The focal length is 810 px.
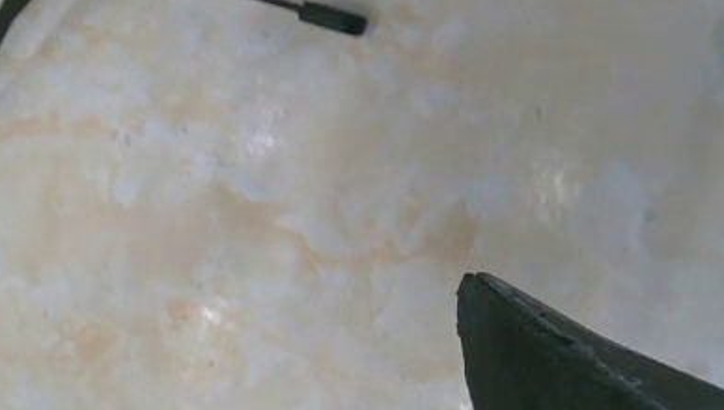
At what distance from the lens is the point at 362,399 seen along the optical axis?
283 millimetres

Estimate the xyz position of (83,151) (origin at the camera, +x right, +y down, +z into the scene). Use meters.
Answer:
(-0.119, -0.023, 0.329)

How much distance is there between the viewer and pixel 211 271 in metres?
0.306

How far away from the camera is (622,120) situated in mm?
251

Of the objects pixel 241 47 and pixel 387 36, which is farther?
pixel 241 47

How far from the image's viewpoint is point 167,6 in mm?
312

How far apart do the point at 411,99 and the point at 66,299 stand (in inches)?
6.80

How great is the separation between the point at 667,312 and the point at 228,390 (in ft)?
0.503

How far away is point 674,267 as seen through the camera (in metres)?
0.246

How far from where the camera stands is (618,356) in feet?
0.358

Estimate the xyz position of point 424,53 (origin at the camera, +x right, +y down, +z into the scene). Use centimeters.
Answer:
(1.9, -5.1, 27.3)

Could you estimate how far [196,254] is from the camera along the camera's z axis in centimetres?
30.8

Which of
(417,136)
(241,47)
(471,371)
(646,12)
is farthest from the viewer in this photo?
(241,47)

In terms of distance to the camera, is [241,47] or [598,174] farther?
[241,47]

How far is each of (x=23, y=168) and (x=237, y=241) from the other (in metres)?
0.116

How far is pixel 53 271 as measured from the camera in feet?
1.104

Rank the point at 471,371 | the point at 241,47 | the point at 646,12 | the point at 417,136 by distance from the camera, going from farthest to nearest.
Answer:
the point at 241,47, the point at 417,136, the point at 646,12, the point at 471,371

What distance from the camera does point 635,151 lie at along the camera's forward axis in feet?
0.818

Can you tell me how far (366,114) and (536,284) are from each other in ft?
0.257

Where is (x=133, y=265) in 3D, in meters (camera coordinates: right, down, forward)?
(-0.093, 0.025, 0.320)

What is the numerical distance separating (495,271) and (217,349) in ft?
0.361

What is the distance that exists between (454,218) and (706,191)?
0.072 metres

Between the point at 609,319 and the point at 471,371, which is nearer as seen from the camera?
the point at 471,371
